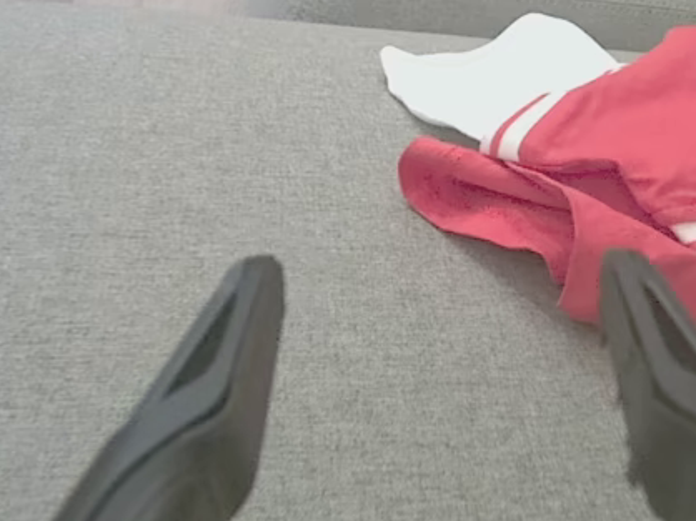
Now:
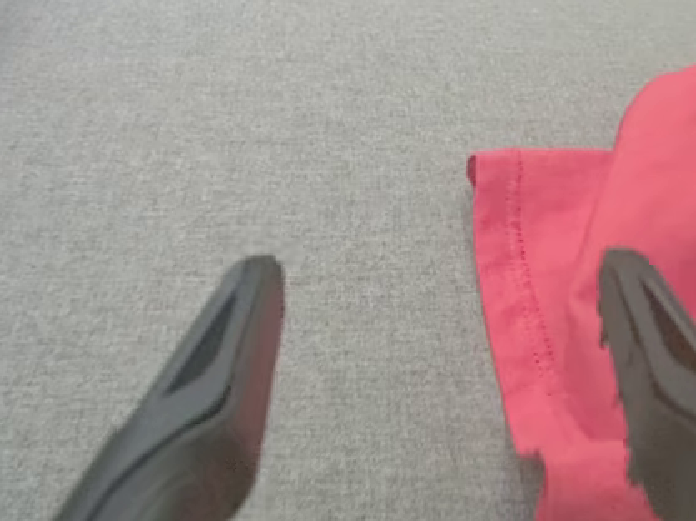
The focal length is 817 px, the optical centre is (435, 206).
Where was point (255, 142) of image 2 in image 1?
[101, 234]
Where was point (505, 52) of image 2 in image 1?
[394, 124]
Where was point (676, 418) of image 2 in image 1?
on the gripper
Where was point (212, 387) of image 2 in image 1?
on the gripper
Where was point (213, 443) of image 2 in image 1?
on the gripper
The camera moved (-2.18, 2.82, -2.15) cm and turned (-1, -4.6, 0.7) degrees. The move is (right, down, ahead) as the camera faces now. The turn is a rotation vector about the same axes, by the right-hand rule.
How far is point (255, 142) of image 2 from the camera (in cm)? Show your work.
Match in image 1: (101, 234)
Lens distortion: small
With the camera's turn undone = (101, 234) rotated by (1, 4.6, -0.7) degrees = (176, 223)
Parallax in y = 223 − 142 = 81 px
Pixels from centre = 223 − 206 = 17 px
Depth = (focal length × move down − pixels from centre × move ahead) ÷ parallax = (817 × 2.82 − 17 × (-2.15)) ÷ 81 = (2303.94 − (-36.55)) ÷ 81 = 2340.49 ÷ 81 = 28.9 cm
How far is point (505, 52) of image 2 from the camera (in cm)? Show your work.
Match in image 1: (394, 124)
Lens distortion: small
With the camera's turn undone = (394, 124) rotated by (1, 4.6, -0.7) degrees = (459, 110)
Parallax in y = 110 − 52 = 58 px
Pixels from centre = 110 − 206 = -96 px
Depth = (focal length × move down − pixels from centre × move ahead) ÷ parallax = (817 × 2.82 − (-96) × (-2.15)) ÷ 58 = (2303.94 − 206.4) ÷ 58 = 2097.54 ÷ 58 = 36.2 cm
